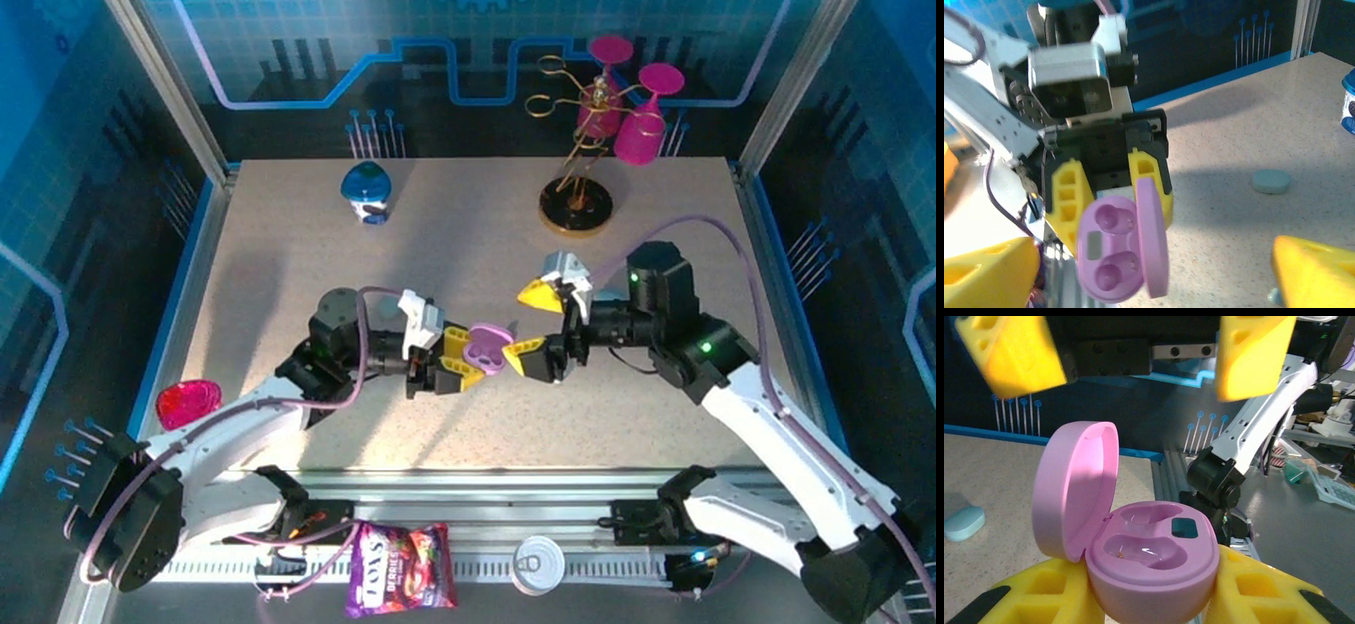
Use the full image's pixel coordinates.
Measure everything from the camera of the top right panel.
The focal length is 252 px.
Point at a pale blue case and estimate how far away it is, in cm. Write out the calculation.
Position in the image: (1271, 181)
Opposite edges: (1270, 194), (1271, 169)
Apparent span = sqrt((1271 - 1270)^2 + (194 - 169)^2) = 25 px
True span: about 4.3 cm
Depth = focal length * true span / apparent span = 252 * 4.3 / 25 = 43.3 cm
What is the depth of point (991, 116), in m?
0.392
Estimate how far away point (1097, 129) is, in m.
0.188
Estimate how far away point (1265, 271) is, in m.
0.351
